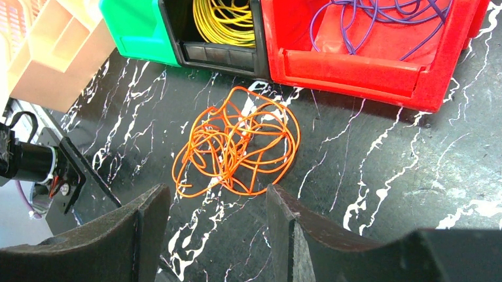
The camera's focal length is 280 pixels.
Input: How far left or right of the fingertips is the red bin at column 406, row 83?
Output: right by 116 millimetres
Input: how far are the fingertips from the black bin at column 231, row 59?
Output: 151 millimetres
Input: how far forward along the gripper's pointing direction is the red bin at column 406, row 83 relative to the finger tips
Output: 61 millimetres
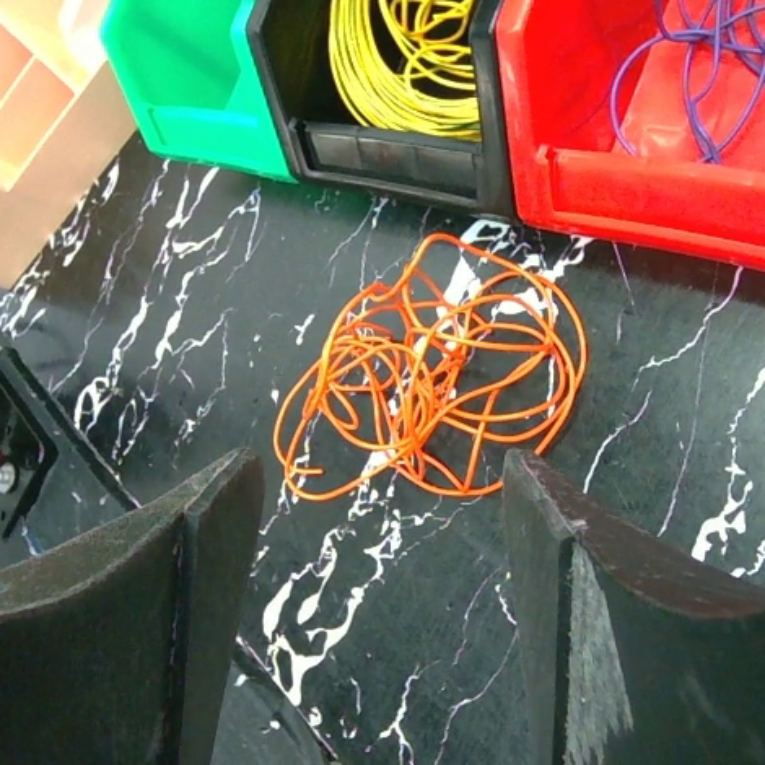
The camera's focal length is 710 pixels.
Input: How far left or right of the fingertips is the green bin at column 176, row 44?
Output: left by 112 millimetres
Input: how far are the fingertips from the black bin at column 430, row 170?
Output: 152 millimetres
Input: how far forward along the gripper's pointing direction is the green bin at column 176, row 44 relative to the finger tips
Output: 286 millimetres
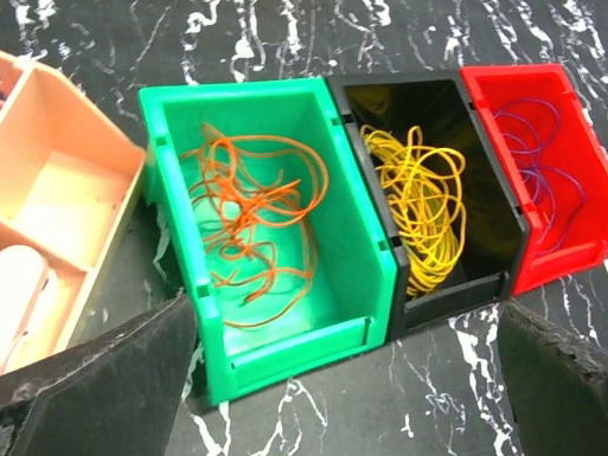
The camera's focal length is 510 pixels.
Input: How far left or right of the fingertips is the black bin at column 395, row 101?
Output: right by 37 millimetres
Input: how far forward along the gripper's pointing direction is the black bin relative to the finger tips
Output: 257 millimetres
